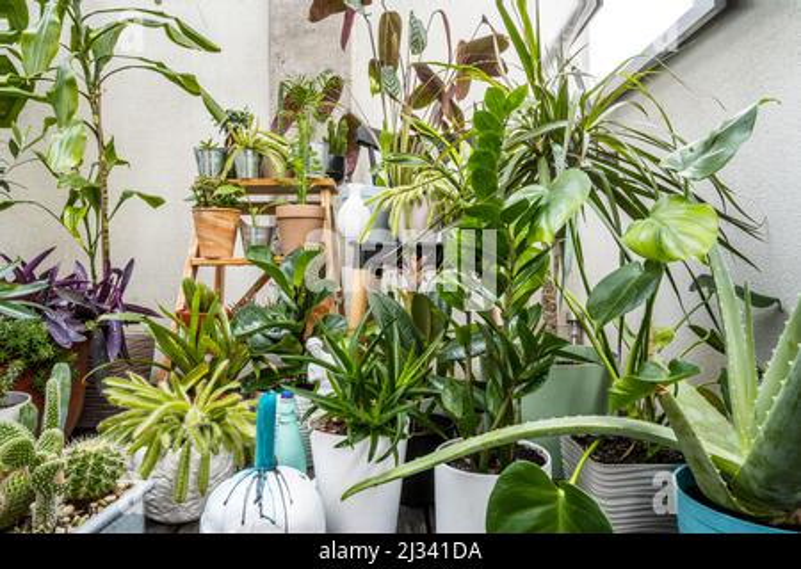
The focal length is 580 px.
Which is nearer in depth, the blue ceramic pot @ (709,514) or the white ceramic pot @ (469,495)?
the blue ceramic pot
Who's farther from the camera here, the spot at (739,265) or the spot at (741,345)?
the spot at (739,265)
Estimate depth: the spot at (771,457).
around 57.7 cm
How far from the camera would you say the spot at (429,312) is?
around 100.5 cm
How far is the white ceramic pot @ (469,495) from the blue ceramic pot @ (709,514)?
around 29.9 cm
